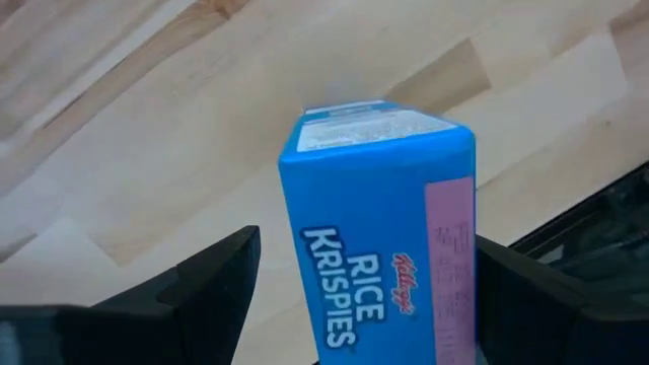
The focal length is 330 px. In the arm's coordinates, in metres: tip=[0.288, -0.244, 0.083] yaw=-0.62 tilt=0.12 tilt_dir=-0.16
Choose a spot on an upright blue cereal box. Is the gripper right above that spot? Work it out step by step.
Upright blue cereal box: pixel (380, 219)
Where the gripper would land: (357, 242)
Gap right in the image: about 0.000 m
Gap up in the image: about 0.019 m
Image right, in the arm's axes = (cos(yaw), sin(yaw)) = (cos(-0.62), sin(-0.62)) = (0.814, -0.581)
Image up, in the arm's axes = (-sin(yaw), cos(yaw)) = (0.581, 0.814)
Move = gap right * image right + gap up * image up = 0.000 * (0.814, -0.581) + 0.019 * (0.581, 0.814) = (0.011, 0.015) m
Target = tip + move = (0.288, -0.244) + (0.011, 0.015) = (0.299, -0.229) m
Distance to move = sqrt(0.011^2 + 0.015^2) = 0.019 m
Lined up (within 0.02 m)? 0.019 < 0.02, so yes
